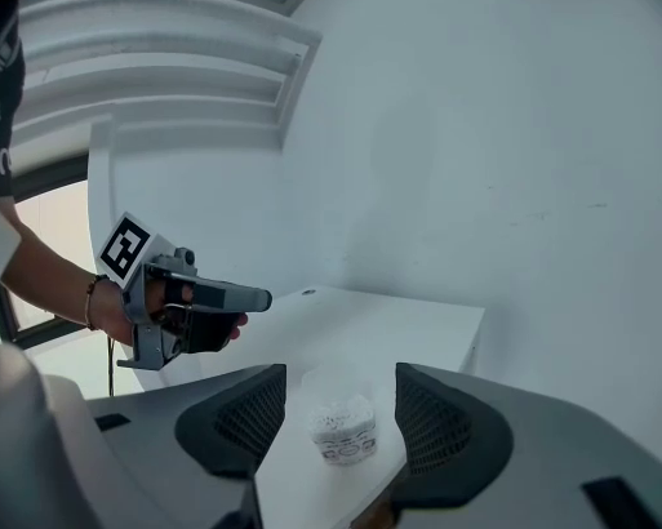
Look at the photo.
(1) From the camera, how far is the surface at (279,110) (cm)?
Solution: ~94.7 centimetres
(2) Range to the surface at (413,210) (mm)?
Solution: ~556 millimetres
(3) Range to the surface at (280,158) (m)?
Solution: ~1.026 metres
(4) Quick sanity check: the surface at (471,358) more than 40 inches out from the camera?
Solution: No
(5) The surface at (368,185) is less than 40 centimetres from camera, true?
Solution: No
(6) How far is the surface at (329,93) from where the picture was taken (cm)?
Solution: ~66.6 centimetres
